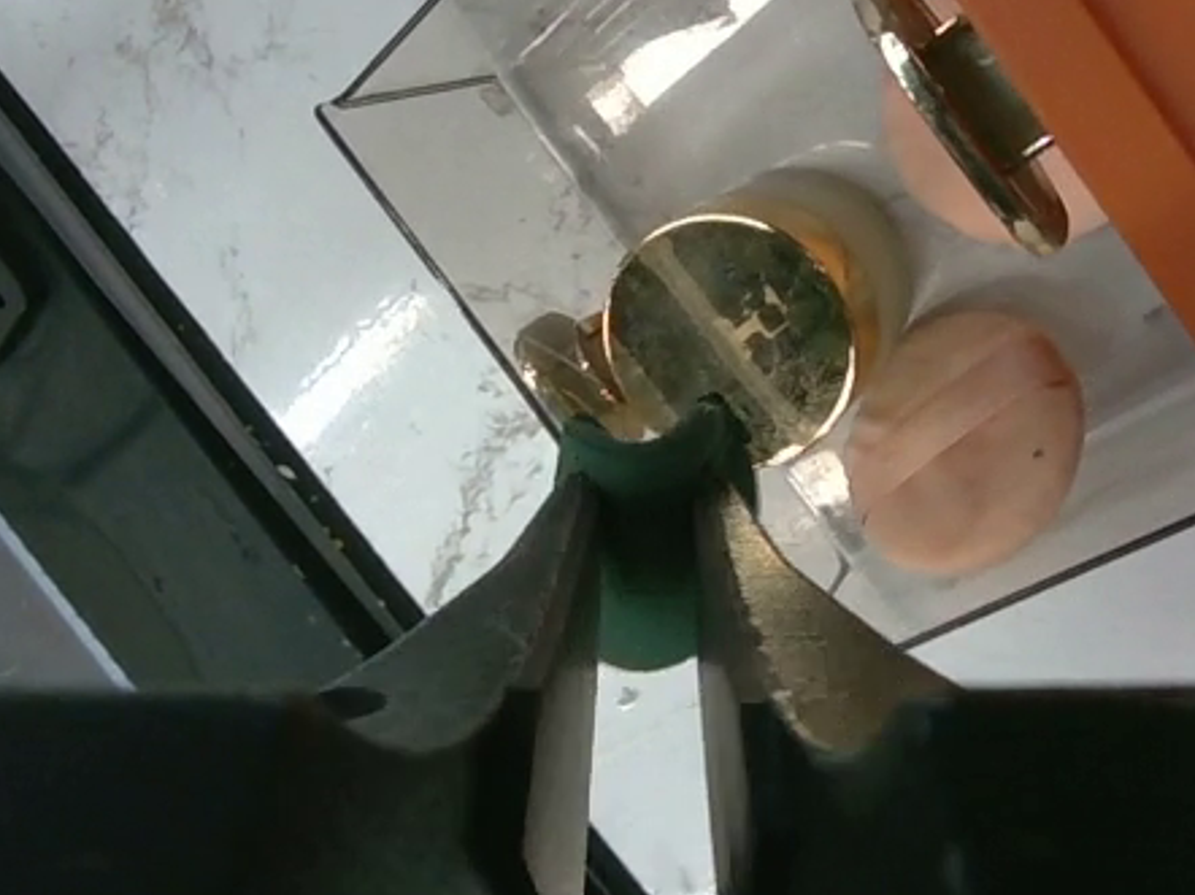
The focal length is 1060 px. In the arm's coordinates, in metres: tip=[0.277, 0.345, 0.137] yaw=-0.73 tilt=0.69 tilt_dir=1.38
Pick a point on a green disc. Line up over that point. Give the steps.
Green disc: at (658, 574)
Spot straight below the gripper: (647, 502)
Error right in the image ≈ 0.005 m
Error up in the image ≈ -0.007 m
Image right, in the arm's axes = (cos(yaw), sin(yaw)) = (cos(-0.73), sin(-0.73)) = (0.745, -0.667)
Image up, in the arm's axes = (-sin(yaw), cos(yaw)) = (0.667, 0.745)
Move = error right * image right + error up * image up = 0.005 * (0.745, -0.667) + (-0.007) * (0.667, 0.745) = (-0.001, -0.009) m
New position = tip + move = (0.277, 0.345) + (-0.001, -0.009) = (0.276, 0.336) m
Length of the move = sqrt((-0.001)^2 + (-0.009)^2) = 0.009 m
Lined up before moving (within 0.02 m)? 0.009 < 0.02, so yes
